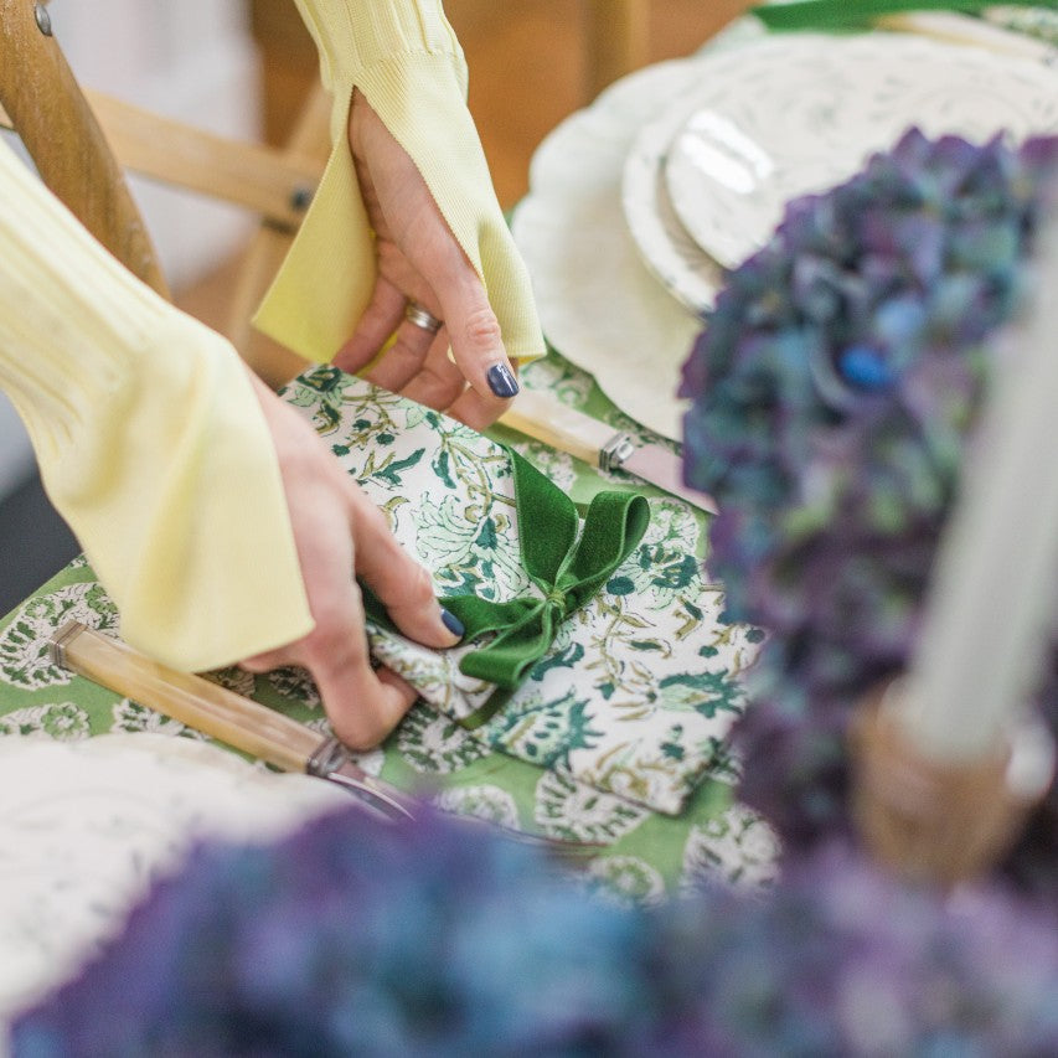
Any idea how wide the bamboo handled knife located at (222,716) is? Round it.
2 centimeters
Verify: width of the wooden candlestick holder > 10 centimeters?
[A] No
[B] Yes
A
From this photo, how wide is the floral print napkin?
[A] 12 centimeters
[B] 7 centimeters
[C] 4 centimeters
A
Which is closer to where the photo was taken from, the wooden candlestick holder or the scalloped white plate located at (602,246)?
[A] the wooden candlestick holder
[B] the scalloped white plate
A
